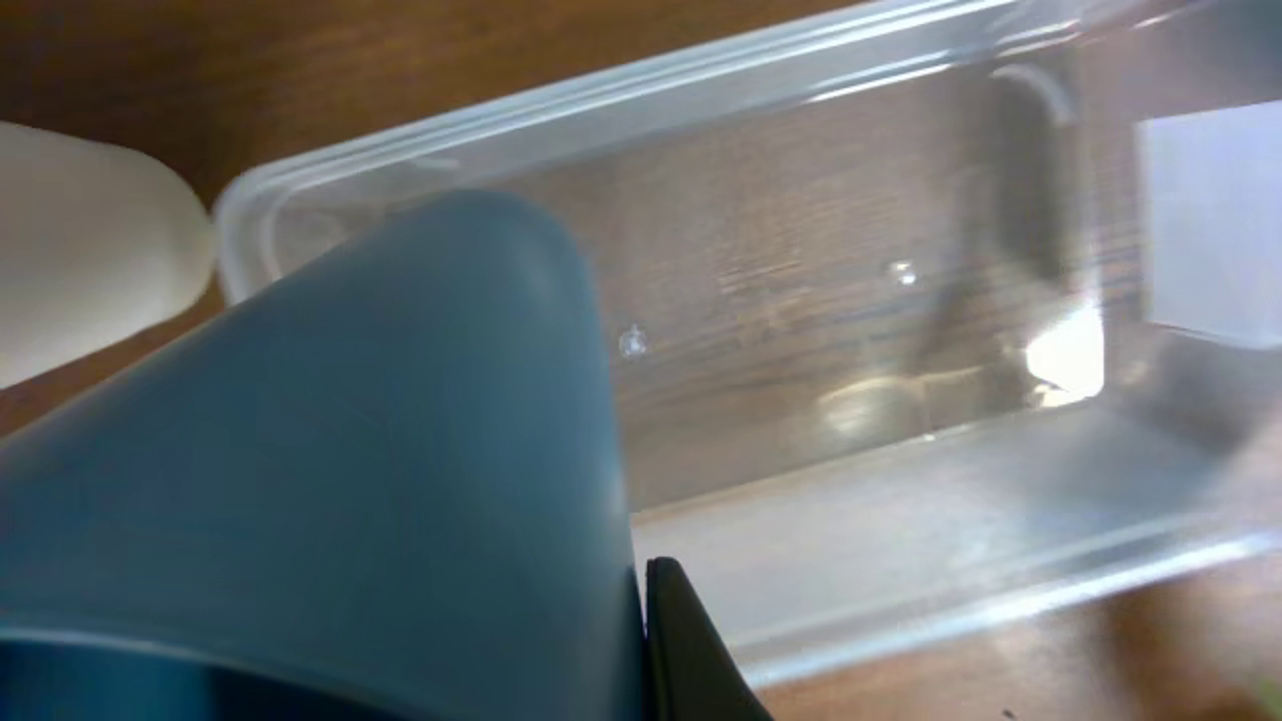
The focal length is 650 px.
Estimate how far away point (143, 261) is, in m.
0.223
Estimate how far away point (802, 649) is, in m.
0.210
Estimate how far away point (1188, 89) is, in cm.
22.2
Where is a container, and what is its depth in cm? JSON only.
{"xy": [942, 451], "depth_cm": 29.7}
